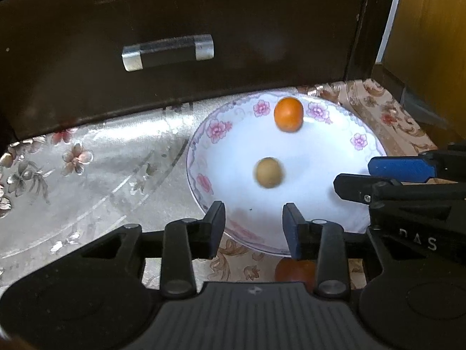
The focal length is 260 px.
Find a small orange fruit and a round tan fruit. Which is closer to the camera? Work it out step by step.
Small orange fruit: pixel (288, 114), depth: about 26.4 cm
Round tan fruit: pixel (269, 172), depth: about 23.0 cm
Comparison: 23.0 < 26.4
Closer: round tan fruit
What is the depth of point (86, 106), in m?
0.254
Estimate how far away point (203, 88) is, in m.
0.292
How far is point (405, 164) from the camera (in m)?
0.165
